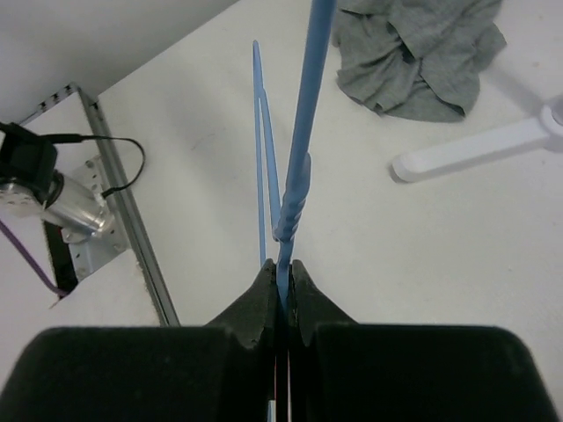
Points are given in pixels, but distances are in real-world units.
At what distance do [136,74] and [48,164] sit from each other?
31.1 centimetres

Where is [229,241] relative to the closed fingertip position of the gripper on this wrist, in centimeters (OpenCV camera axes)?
(-6.9, 1.2, 28.9)

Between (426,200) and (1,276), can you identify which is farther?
(1,276)

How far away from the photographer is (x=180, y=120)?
21.88 inches

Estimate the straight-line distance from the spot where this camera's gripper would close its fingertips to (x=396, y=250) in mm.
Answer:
257

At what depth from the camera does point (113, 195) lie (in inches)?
20.10

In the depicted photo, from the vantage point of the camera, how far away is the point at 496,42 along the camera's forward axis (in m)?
0.435

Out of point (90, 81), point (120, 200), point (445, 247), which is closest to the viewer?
point (445, 247)

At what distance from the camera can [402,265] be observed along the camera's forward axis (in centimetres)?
36.6

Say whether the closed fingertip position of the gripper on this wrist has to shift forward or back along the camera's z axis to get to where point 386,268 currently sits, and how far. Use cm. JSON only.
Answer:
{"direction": "forward", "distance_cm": 22.1}

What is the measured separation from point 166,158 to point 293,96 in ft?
0.702

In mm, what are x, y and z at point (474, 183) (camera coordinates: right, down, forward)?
(209, -33, 380)

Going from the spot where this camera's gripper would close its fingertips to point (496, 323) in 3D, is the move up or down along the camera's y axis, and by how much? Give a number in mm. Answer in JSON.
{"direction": "down", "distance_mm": 79}

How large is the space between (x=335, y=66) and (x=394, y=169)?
20.8cm

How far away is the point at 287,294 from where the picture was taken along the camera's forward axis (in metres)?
0.103

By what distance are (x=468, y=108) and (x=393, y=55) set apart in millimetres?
129

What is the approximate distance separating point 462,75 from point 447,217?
0.621 ft

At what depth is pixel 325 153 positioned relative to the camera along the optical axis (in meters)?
0.452

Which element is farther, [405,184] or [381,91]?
[381,91]

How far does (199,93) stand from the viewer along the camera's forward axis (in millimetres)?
570

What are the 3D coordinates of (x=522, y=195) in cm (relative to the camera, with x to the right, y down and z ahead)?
(24.9, -1.9, 36.0)

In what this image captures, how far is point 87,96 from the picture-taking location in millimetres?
674

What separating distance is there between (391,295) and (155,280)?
0.952ft

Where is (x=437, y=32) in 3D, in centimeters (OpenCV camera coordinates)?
(19.1, -22.7, 43.0)

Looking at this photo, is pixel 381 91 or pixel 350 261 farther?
pixel 381 91

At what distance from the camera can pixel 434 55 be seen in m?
0.442

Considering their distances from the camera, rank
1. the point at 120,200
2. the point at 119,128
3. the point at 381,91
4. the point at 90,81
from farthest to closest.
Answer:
the point at 90,81 > the point at 119,128 > the point at 120,200 > the point at 381,91
